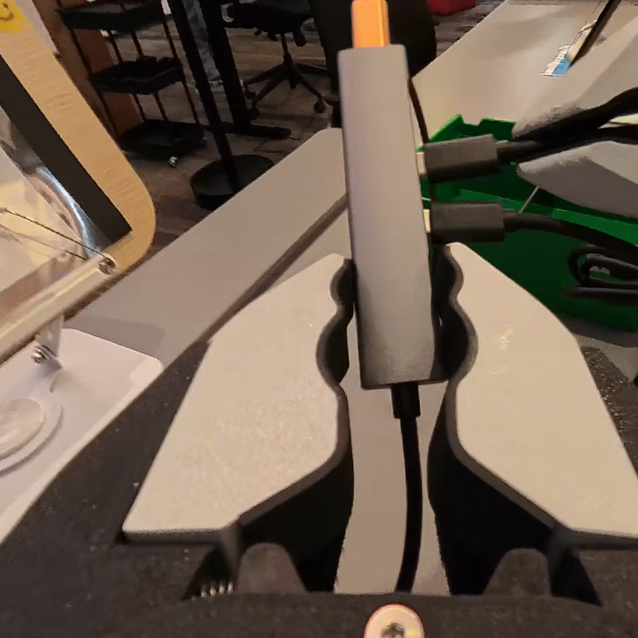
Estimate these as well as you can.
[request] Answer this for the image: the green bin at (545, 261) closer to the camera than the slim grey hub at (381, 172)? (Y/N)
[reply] N
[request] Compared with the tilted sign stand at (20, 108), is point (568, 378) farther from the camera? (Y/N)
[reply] N
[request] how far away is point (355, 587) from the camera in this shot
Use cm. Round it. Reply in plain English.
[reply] Point (355, 587) appears at a camera distance of 33 cm.
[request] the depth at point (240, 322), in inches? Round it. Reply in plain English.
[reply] The camera sees point (240, 322) at a depth of 4 in.
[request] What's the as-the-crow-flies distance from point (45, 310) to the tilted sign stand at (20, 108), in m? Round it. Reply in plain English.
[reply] The distance separating point (45, 310) and the tilted sign stand at (20, 108) is roughly 0.14 m.
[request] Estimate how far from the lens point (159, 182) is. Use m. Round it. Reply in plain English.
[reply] Relative to the camera, point (159, 182) sits at a depth of 2.50 m.
